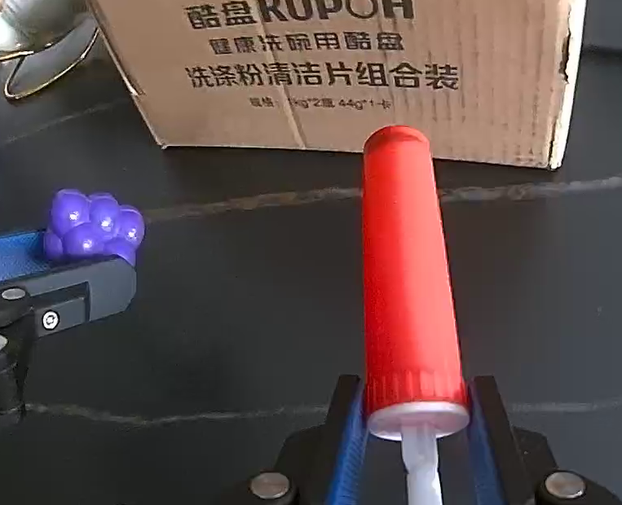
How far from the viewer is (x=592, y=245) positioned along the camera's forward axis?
18.7cm

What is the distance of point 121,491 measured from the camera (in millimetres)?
180

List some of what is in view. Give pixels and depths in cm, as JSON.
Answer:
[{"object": "cardboard box", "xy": [349, 2], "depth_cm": 17.8}, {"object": "red syringe toy", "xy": [410, 279], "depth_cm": 12.5}]

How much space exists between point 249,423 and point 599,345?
0.136 meters

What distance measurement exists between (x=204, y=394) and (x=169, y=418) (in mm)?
19

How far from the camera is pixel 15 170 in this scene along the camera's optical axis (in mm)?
360

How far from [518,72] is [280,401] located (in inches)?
6.27

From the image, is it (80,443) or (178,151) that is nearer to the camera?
(80,443)

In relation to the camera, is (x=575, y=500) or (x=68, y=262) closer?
(x=575, y=500)

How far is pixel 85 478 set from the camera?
0.187 m

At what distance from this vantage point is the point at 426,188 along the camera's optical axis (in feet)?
0.479

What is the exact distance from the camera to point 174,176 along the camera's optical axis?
0.286 meters

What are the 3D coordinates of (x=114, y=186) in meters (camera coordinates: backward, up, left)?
(-0.299, 0.041, 0.126)

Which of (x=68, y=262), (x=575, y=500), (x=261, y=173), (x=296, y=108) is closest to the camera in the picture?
(x=575, y=500)

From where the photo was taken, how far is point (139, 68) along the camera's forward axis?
24.8 cm

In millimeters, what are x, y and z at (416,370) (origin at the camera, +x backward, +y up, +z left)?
(-109, -27, -23)

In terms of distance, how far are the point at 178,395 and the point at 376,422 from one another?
0.385ft

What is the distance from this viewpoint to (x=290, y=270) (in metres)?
0.223
